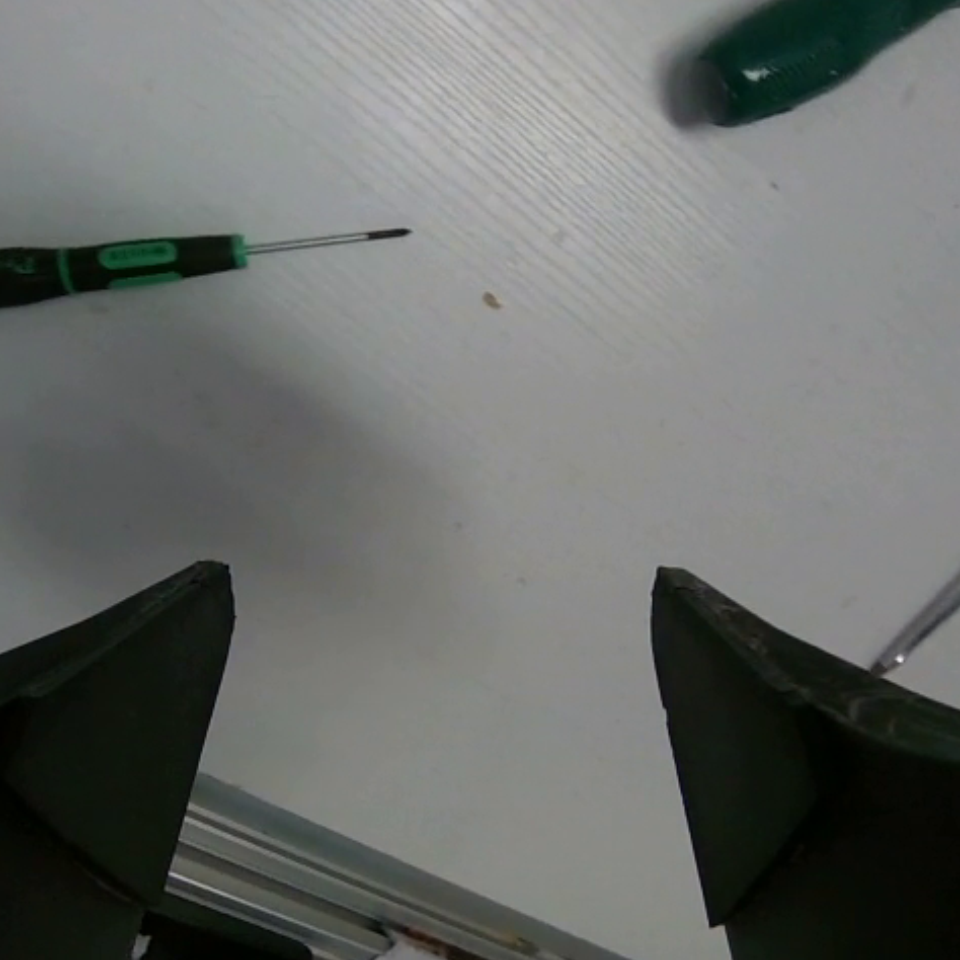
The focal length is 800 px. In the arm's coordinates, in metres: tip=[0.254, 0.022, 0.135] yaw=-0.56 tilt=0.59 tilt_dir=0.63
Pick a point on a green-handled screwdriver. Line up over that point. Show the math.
Green-handled screwdriver: at (798, 47)
Where the gripper would land: (364, 419)
Gap right in the image ~ 0.121 m
Gap up in the image ~ 0.109 m
Image right, in the arm's axes = (cos(yaw), sin(yaw)) = (cos(-0.56), sin(-0.56)) = (0.847, -0.531)
Image up, in the arm's axes = (-sin(yaw), cos(yaw)) = (0.531, 0.847)
Move = gap right * image right + gap up * image up = 0.121 * (0.847, -0.531) + 0.109 * (0.531, 0.847) = (0.160, 0.028) m
Goal = tip + move = (0.254, 0.022) + (0.160, 0.028) = (0.414, 0.050) m
Length of the move = sqrt(0.160**2 + 0.028**2) = 0.162 m
Lined up already (within 0.02 m)? 0.162 >= 0.02, so no
